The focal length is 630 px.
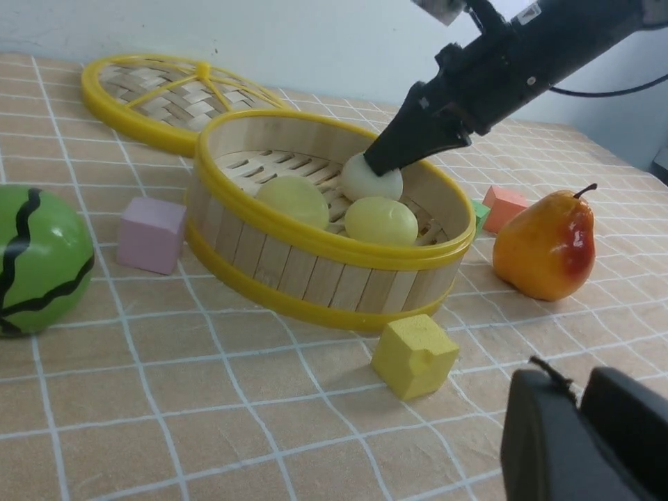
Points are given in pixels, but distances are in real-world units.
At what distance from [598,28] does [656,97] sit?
95.0 cm

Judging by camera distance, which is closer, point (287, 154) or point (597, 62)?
point (287, 154)

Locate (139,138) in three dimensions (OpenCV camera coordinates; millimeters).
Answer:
(-174, -100, 561)

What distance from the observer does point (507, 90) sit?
1.455 ft

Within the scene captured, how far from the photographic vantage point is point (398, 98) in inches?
36.87

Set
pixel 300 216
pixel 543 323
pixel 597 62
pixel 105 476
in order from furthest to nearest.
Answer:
pixel 597 62
pixel 543 323
pixel 300 216
pixel 105 476

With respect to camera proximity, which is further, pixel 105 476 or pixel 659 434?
pixel 105 476

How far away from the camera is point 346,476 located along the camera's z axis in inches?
12.56

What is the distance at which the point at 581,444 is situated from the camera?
0.299 feet

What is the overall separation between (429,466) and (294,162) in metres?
0.30

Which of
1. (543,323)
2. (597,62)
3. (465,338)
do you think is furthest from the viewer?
(597,62)

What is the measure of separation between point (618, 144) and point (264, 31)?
0.82 meters

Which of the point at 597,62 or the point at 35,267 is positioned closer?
the point at 35,267

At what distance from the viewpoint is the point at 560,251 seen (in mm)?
504

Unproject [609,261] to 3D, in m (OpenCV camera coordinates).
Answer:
(0.291, 0.011, 0.670)

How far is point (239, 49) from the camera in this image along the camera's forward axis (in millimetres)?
776

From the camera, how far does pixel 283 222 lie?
0.39 m

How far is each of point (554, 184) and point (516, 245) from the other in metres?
0.36

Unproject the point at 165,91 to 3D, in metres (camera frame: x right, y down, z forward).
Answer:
(-0.161, -0.152, 0.602)

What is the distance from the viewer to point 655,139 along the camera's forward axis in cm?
130.9

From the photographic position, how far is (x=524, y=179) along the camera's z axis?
32.18 inches

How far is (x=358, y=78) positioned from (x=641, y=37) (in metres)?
0.56

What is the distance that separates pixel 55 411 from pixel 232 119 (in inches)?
10.74
